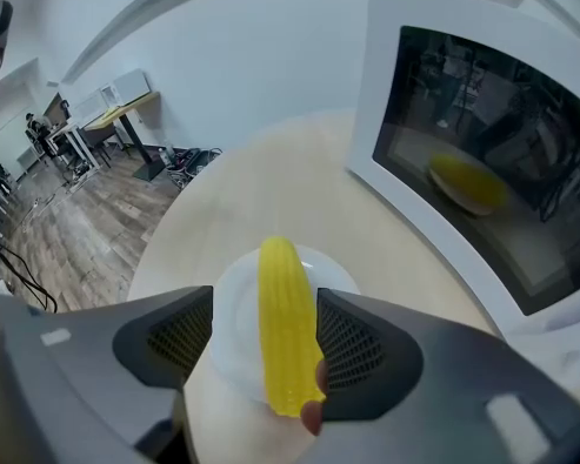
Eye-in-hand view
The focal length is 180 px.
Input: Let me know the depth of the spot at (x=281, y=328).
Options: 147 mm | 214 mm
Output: 147 mm
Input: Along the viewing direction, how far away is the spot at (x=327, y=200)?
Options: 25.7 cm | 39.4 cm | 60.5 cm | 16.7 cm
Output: 25.7 cm
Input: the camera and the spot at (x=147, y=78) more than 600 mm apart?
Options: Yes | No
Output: Yes
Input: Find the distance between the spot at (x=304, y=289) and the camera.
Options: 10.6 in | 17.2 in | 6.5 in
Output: 6.5 in
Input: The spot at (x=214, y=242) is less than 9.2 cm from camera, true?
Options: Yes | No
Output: No
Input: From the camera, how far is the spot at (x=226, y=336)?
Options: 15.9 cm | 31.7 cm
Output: 15.9 cm
